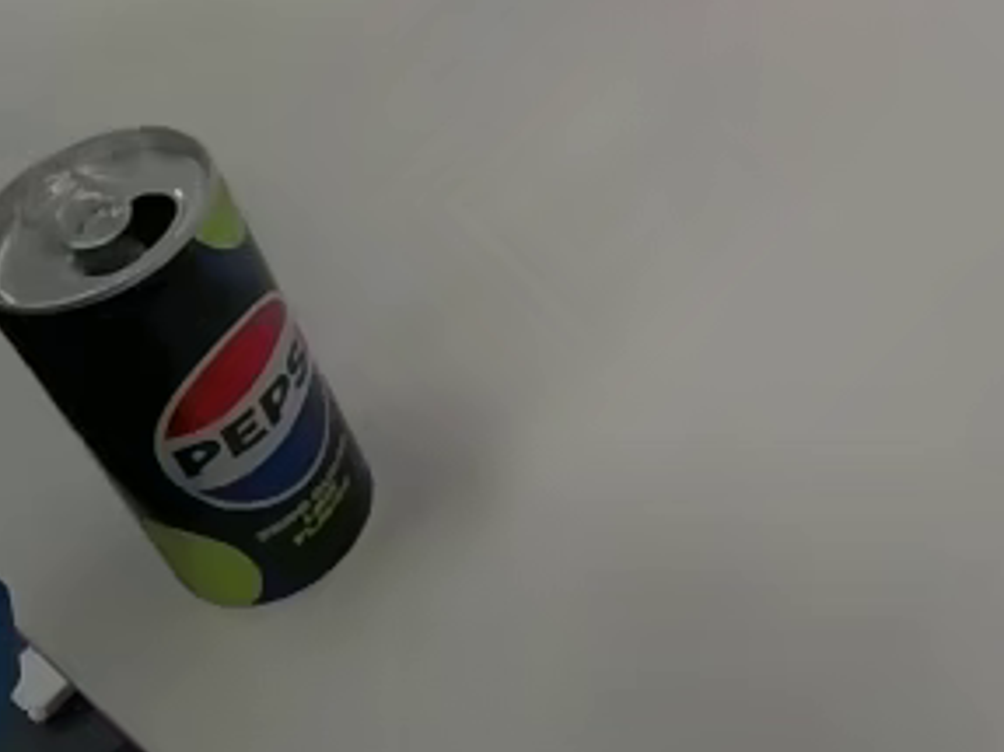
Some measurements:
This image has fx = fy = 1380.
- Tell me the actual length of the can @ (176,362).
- 0.11m
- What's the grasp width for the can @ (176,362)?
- 0.05m
